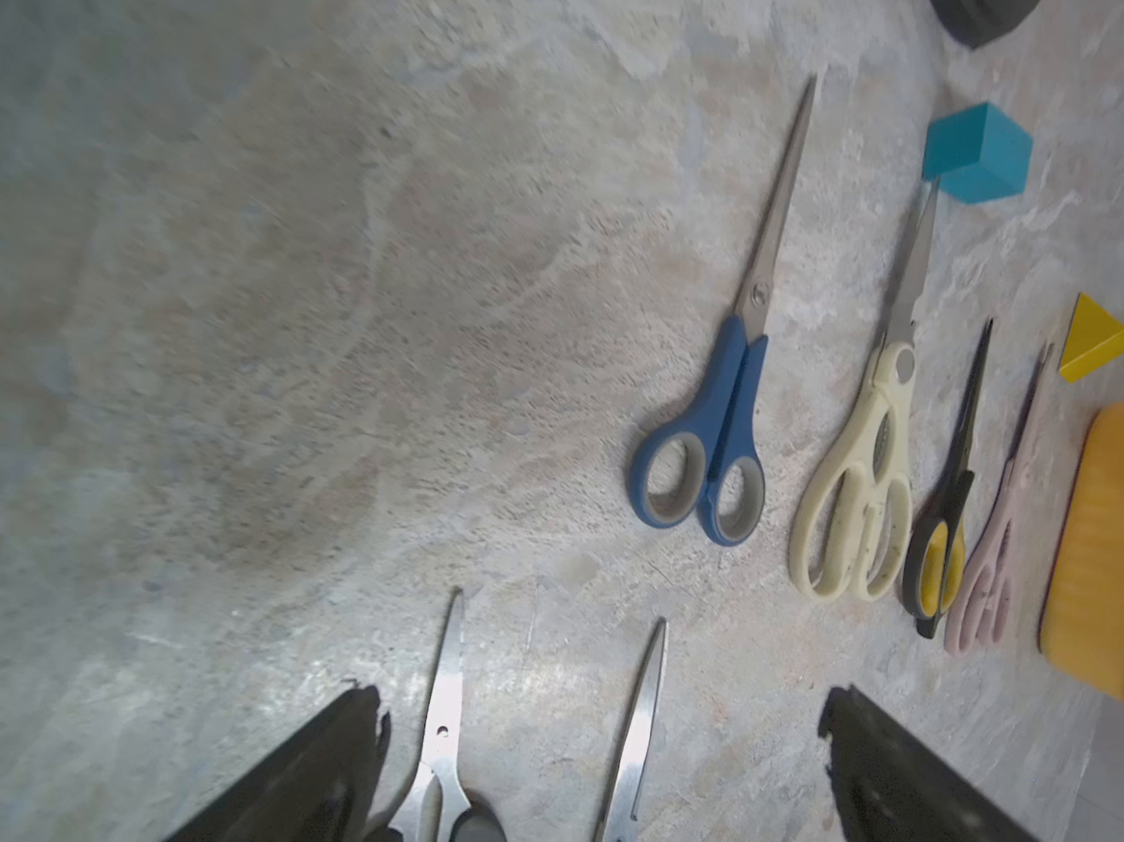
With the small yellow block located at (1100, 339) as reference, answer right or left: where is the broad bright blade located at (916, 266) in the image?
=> left
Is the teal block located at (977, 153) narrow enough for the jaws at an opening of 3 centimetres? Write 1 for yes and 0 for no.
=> 0
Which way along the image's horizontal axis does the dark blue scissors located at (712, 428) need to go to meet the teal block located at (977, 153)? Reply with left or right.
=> right
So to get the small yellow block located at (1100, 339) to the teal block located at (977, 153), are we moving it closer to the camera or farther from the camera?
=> closer
